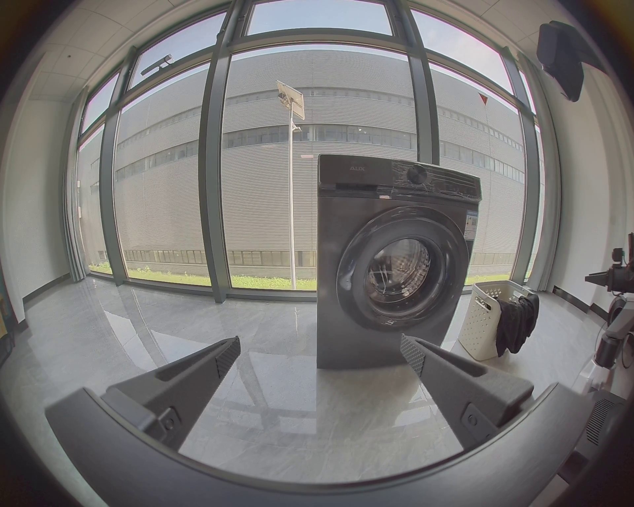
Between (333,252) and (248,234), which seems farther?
(248,234)

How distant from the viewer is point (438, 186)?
0.443 metres

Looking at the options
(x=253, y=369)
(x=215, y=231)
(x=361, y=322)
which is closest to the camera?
(x=361, y=322)

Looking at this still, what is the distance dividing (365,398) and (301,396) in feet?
0.824

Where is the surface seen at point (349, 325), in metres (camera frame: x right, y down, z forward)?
(0.120, 0.260, 0.590)

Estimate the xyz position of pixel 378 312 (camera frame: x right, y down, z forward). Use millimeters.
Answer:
(223, 214, 582)

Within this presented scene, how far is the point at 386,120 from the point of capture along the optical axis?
0.943 metres

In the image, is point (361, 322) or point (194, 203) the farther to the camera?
point (194, 203)

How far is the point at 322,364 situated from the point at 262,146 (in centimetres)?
132.3

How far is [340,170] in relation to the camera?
445 mm

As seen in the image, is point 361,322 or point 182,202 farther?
point 182,202

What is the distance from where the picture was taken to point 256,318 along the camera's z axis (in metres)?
1.036

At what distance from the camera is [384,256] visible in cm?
53.1

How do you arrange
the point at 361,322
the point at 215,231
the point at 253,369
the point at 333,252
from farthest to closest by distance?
the point at 215,231
the point at 253,369
the point at 361,322
the point at 333,252

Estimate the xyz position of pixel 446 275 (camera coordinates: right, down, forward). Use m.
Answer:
(0.475, 0.080, 0.533)

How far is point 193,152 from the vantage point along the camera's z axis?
1.004 m

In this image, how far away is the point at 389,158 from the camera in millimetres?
440

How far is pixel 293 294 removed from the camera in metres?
1.265

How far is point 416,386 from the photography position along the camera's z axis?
548mm

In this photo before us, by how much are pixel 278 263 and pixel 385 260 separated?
0.873 m

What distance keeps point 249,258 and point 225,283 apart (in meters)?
0.283

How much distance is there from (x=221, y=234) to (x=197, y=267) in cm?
41.2

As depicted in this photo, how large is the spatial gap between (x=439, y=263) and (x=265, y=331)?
0.930m
